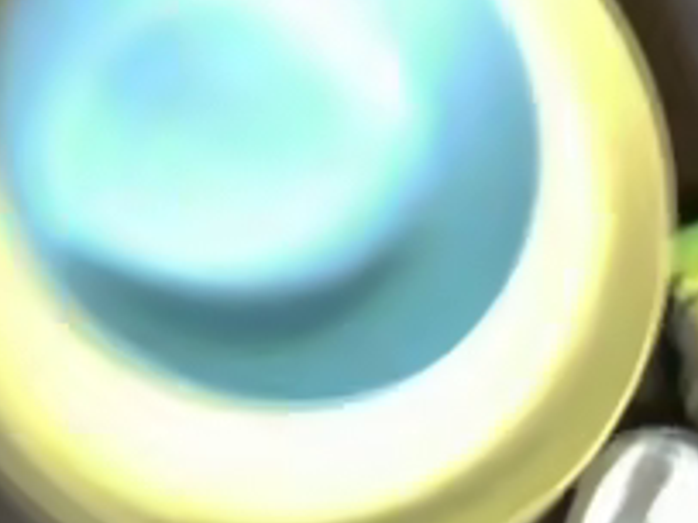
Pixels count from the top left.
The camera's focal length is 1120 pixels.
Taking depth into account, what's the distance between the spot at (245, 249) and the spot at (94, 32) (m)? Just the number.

0.061

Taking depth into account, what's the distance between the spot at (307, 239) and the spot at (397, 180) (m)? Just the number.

0.028

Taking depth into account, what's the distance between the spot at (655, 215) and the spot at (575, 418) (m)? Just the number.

0.057

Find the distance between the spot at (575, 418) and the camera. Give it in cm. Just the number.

28.5

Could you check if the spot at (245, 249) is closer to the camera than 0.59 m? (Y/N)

Y

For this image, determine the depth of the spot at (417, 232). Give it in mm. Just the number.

286

